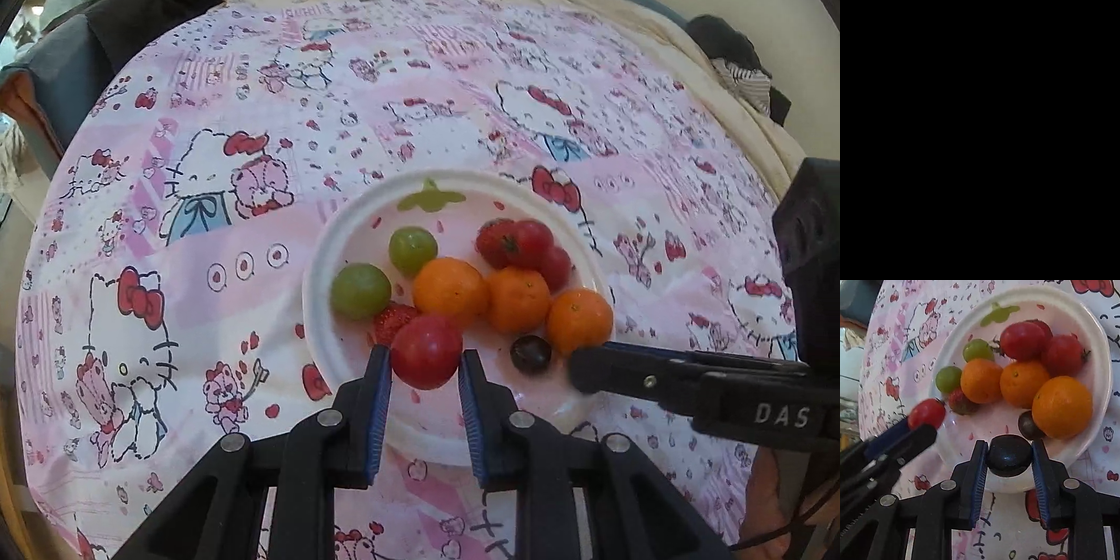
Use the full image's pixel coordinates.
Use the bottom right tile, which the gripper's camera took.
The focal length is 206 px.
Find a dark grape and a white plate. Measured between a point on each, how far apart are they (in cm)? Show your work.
Dark grape: pixel (1009, 456), depth ≈ 11.0 cm
White plate: pixel (1099, 345), depth ≈ 13.6 cm
Difference in the image plane ≈ 9.6 cm
Depth difference = 13.6 - 11.0 = 2.6 cm
Straight-line distance = sqrt(difference in the image plane^2 + depth difference^2) = sqrt(9.6^2 + 2.6^2) = 9.9 cm
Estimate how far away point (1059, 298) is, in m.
0.164
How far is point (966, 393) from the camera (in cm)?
18.8
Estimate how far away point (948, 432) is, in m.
0.215
